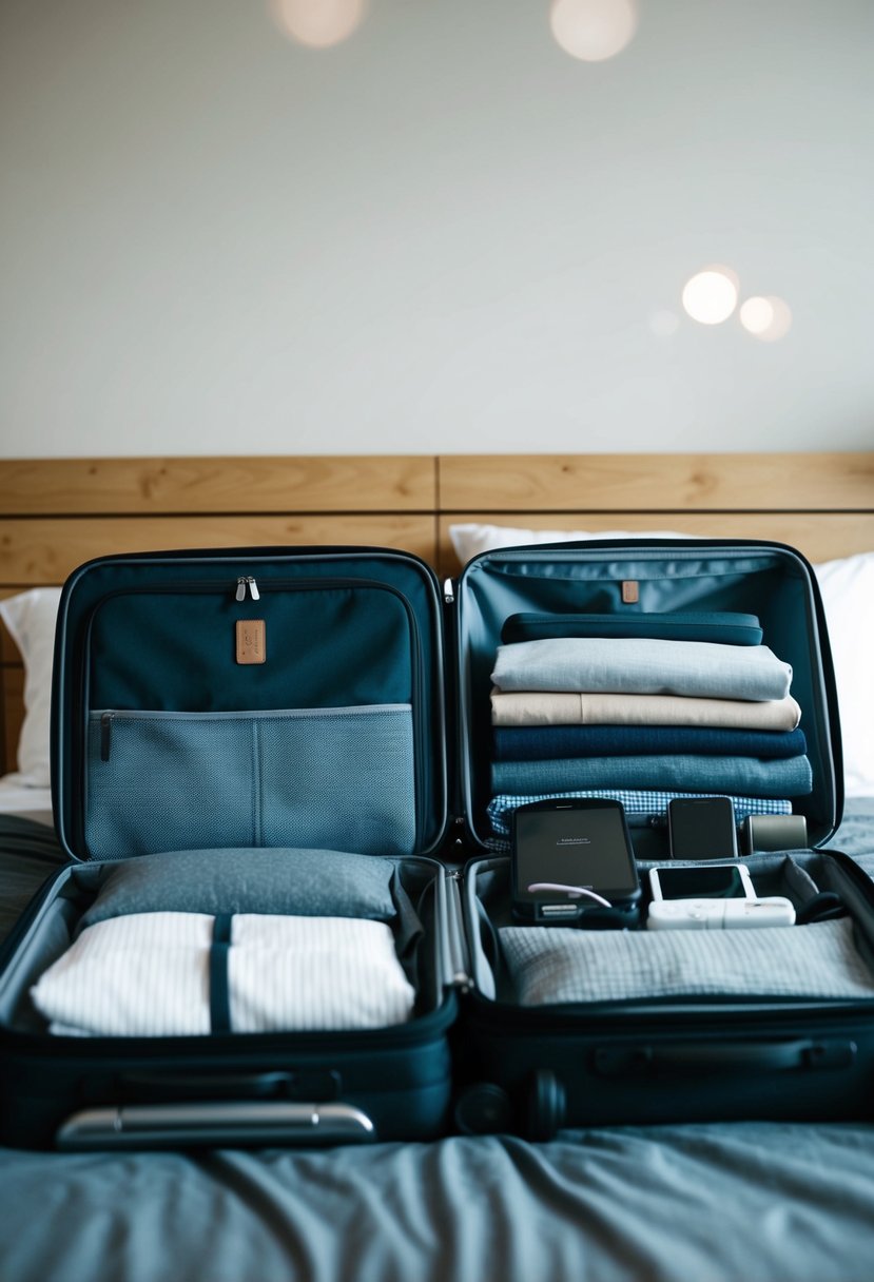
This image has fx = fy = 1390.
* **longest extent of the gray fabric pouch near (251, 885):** 0.9 ft
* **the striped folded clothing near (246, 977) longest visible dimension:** 1.0 ft
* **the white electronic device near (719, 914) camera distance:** 4.1 ft
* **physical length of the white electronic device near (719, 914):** 0.4 ft
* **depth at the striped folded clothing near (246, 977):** 3.7 ft
